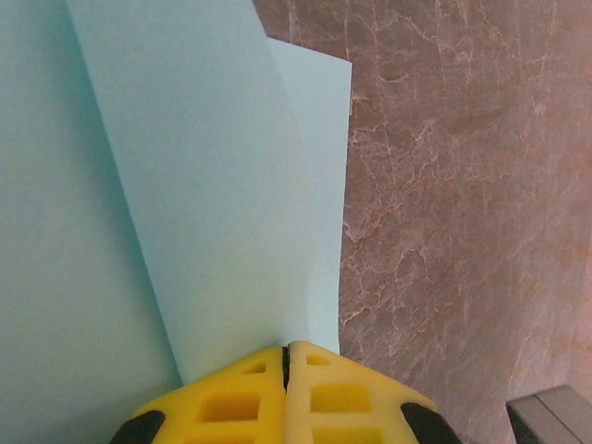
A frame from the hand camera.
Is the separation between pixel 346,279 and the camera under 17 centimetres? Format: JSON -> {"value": true}
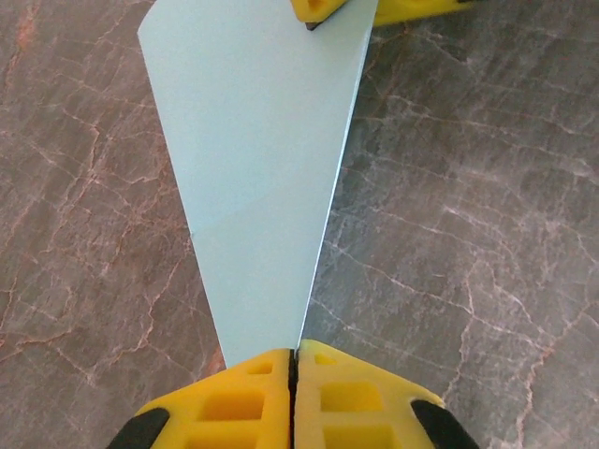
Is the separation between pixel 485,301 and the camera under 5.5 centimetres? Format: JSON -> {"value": false}
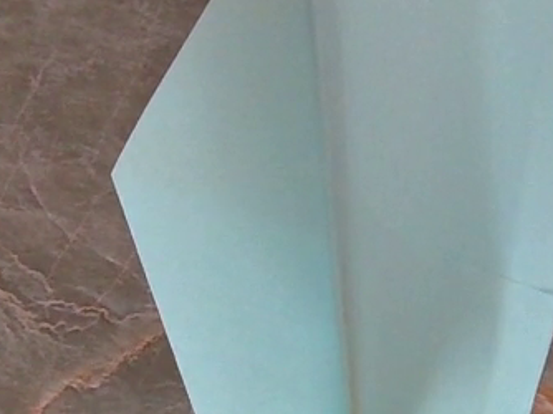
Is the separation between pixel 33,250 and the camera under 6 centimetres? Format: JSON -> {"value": false}
